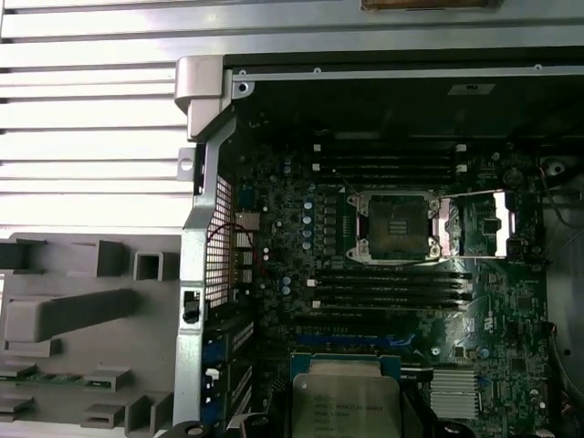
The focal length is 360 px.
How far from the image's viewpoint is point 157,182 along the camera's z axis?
1.339 ft

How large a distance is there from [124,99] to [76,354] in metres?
0.294

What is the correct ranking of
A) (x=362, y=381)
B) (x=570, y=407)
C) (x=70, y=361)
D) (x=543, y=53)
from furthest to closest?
(x=70, y=361) → (x=570, y=407) → (x=543, y=53) → (x=362, y=381)

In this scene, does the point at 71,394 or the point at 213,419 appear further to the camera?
the point at 71,394

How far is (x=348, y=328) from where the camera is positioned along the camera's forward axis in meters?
0.354

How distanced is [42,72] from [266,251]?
14.24 inches

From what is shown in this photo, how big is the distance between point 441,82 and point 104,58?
0.393 meters

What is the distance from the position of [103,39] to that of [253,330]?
1.272ft

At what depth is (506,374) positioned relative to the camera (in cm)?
33.8

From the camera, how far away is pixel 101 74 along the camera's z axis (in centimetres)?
42.9

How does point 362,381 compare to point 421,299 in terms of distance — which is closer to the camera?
point 362,381

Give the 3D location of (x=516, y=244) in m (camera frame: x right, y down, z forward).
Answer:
(0.212, 0.018, 0.337)

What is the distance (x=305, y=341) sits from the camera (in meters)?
0.357

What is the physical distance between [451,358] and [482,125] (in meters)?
0.218

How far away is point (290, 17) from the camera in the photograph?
41.4cm

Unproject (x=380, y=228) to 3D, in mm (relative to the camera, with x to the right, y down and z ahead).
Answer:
(90, 4, 361)

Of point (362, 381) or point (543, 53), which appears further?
point (543, 53)

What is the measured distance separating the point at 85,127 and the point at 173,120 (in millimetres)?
110

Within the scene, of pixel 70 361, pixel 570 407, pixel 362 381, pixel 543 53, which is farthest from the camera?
pixel 70 361

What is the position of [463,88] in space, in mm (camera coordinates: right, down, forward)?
(116, -91, 241)

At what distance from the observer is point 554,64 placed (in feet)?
0.717

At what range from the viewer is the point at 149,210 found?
0.406 metres

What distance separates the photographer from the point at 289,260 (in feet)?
1.205
